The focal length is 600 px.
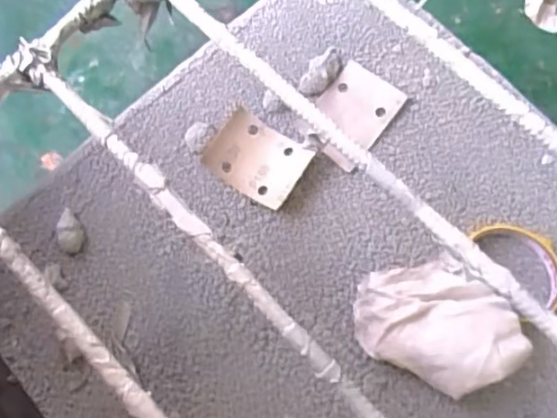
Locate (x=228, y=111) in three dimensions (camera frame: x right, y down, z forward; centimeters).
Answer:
(-5.1, -9.8, 59.1)

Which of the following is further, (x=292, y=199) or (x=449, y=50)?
(x=292, y=199)

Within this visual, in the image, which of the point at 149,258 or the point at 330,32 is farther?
the point at 330,32

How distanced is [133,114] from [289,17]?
0.19m

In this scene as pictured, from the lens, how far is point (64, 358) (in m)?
0.53

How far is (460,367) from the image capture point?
49.7 cm

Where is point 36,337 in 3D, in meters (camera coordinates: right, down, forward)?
(-0.217, 0.114, 0.539)

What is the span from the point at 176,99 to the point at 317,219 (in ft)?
0.61

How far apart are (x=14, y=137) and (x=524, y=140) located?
0.98 m

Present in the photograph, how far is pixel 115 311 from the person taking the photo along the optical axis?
0.55m

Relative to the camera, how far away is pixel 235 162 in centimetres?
57.7

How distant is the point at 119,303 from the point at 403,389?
0.26 meters

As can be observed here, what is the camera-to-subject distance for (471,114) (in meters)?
0.59

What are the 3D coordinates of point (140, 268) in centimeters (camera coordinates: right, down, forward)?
(-12.7, 5.3, 55.3)

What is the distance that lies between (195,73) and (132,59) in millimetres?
689

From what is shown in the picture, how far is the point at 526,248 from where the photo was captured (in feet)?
1.85

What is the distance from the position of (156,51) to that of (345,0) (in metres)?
0.73

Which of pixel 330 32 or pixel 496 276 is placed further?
pixel 330 32

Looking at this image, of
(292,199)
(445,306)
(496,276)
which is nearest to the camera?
(496,276)

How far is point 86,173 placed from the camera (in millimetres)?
576

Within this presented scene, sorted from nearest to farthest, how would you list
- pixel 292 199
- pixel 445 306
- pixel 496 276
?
pixel 496 276
pixel 445 306
pixel 292 199

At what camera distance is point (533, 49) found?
4.071ft

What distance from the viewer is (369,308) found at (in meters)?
0.52
